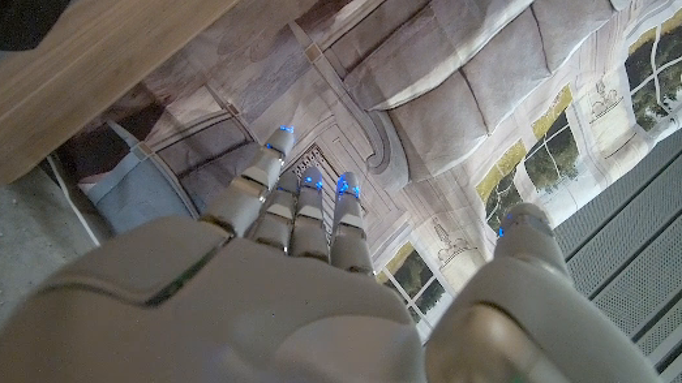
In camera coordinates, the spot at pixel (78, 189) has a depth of 489 mm.
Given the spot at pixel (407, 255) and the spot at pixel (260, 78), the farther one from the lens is the spot at pixel (407, 255).
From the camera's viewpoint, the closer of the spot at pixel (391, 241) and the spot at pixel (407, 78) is the spot at pixel (407, 78).
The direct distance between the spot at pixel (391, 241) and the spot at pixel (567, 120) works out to 529 mm.
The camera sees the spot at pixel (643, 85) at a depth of 745 mm.
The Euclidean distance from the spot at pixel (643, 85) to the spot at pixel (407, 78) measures 703 mm.
